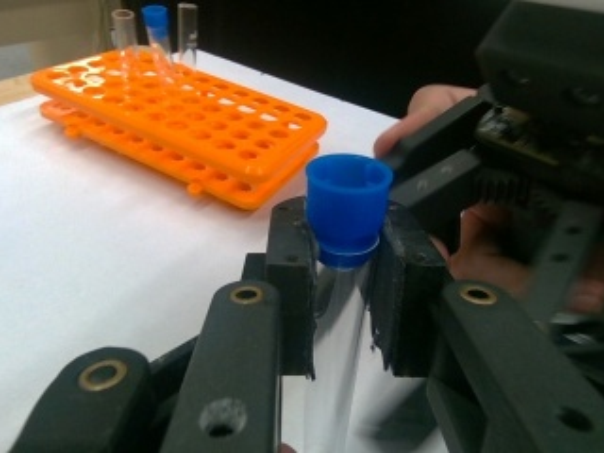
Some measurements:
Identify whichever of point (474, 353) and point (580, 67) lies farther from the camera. point (580, 67)
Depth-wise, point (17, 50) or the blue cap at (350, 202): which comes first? the blue cap at (350, 202)
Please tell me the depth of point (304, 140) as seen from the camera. 13.4 in
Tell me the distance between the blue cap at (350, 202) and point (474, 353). 1.5 in
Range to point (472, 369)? 2.4 in
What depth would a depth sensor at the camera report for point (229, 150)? 12.1 in
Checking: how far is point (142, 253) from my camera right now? 11.0 in
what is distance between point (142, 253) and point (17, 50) 64.6 in
